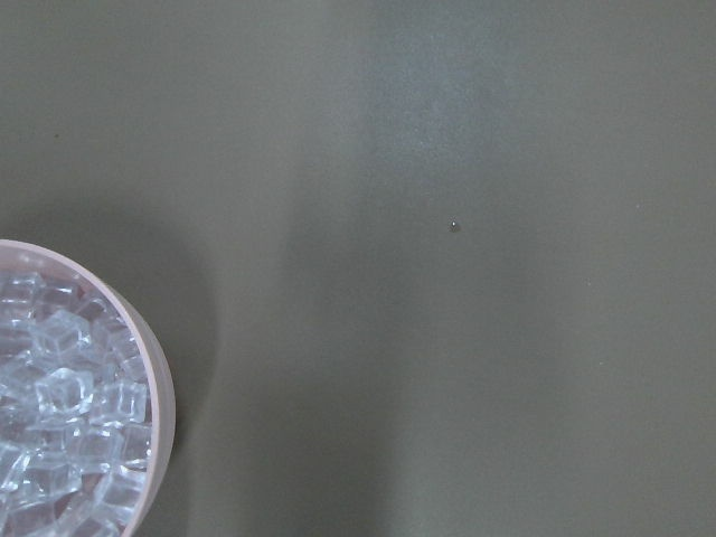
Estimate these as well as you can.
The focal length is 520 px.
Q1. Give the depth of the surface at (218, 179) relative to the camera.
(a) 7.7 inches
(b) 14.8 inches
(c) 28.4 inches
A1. b

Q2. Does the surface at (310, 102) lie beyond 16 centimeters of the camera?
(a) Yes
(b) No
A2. a

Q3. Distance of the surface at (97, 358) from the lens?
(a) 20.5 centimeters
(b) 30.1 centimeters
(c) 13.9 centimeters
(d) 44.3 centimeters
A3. b

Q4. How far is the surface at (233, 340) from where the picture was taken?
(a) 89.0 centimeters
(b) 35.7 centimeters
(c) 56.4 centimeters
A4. b

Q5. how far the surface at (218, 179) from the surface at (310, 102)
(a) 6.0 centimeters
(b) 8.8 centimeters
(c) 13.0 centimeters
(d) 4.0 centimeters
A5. b

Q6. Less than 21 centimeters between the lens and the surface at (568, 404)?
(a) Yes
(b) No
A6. b

